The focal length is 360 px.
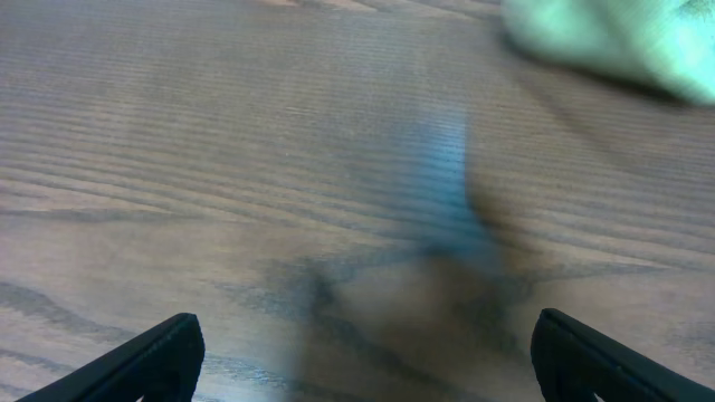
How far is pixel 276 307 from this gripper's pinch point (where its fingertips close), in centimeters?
9.5

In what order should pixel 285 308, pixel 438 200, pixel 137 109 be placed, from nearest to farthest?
pixel 285 308
pixel 438 200
pixel 137 109

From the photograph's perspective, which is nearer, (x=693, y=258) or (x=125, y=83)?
(x=693, y=258)

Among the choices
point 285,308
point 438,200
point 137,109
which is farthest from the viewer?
point 137,109

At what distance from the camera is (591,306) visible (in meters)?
0.178

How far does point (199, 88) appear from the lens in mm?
240

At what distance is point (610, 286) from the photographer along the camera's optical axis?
183mm

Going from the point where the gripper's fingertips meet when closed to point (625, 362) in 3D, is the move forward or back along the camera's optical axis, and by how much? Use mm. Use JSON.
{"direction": "back", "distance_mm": 32}

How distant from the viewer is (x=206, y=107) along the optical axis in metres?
0.233

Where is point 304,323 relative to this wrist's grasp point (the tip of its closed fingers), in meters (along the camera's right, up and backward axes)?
(-0.026, -0.025, -0.081)

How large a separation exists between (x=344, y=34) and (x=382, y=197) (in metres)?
0.133

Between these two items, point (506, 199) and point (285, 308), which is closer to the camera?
point (285, 308)

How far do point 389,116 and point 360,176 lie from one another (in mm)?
47

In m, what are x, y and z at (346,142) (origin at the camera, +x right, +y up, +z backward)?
(-0.008, 0.036, -0.221)

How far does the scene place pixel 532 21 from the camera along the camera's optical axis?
0.248m

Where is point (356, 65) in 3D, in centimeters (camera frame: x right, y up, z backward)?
(-0.2, 9.4, -24.8)

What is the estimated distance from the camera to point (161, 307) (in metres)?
0.180

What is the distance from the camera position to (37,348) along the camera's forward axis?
172 mm

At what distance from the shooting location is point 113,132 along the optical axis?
22.5cm

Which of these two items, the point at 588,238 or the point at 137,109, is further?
the point at 137,109

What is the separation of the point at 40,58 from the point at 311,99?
0.651ft

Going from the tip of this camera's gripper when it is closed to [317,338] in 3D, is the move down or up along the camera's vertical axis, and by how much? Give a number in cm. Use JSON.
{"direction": "down", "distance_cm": 3.2}

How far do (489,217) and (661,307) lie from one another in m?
0.092

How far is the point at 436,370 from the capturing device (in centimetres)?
16.7

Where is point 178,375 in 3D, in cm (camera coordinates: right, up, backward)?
(-4.4, -4.2, -8.6)

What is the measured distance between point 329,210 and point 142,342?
0.131 metres

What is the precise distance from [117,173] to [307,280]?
13.2cm
